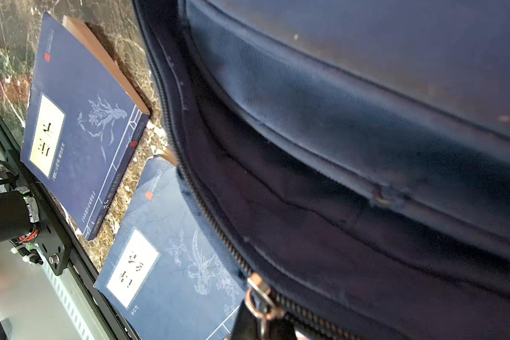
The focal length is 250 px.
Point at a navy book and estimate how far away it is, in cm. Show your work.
Location: (165, 281)
Endpoints: (126, 215), (222, 339)
Size in pixels = sqrt((222 - 126)**2 + (339 - 215)**2) = 157 px
True size ~ 12.9 cm
Depth = focal length * true size / size in pixels = 250 * 12.9 / 157 = 20.5 cm
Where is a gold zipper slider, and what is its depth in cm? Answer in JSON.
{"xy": [268, 312], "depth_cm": 8.6}
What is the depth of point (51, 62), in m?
0.24
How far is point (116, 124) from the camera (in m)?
0.23
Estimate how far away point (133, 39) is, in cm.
21.6
